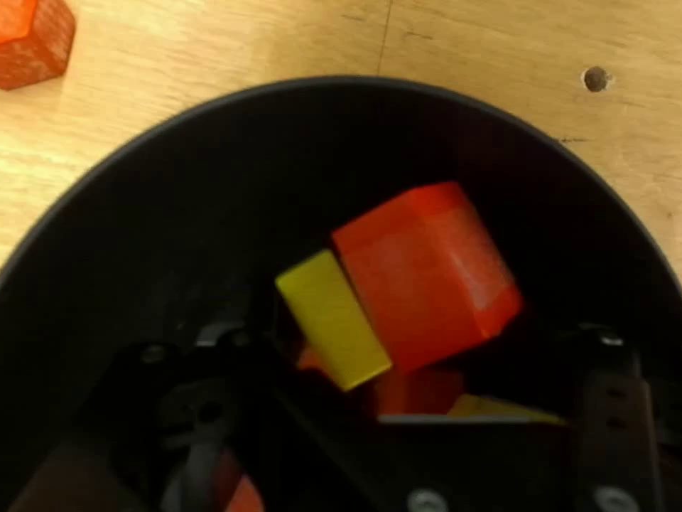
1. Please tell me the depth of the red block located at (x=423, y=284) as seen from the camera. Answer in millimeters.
130 mm
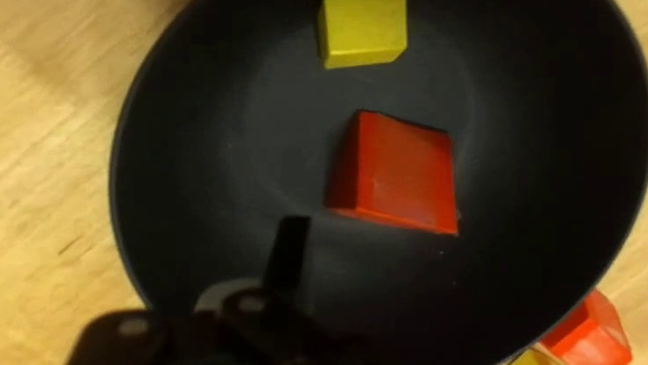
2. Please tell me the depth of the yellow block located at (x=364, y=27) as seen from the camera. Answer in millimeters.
217 mm
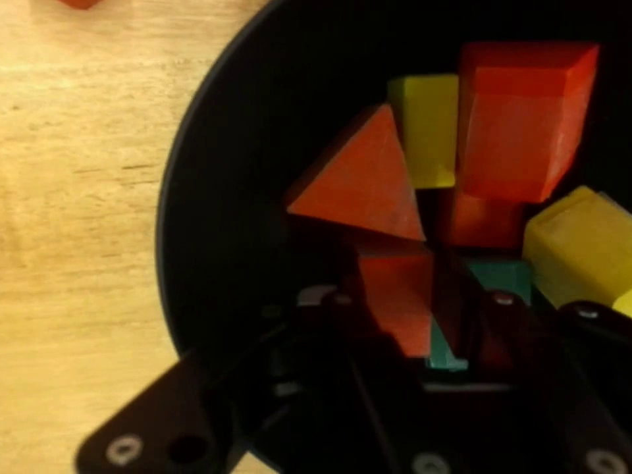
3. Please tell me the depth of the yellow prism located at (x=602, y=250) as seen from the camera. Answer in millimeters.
143 mm
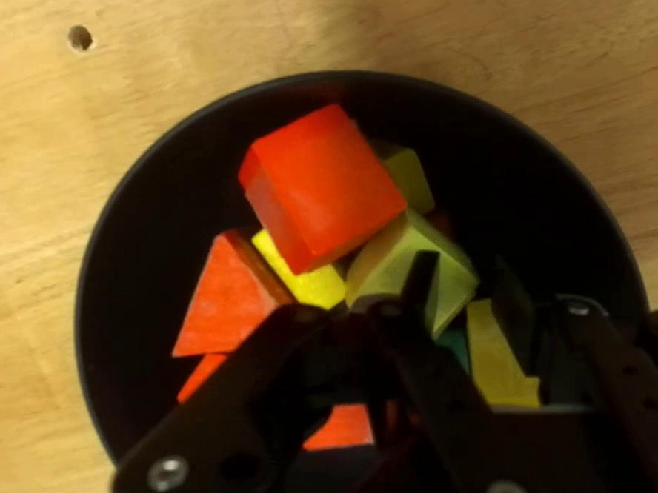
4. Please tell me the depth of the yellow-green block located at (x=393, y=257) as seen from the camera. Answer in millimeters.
154 mm
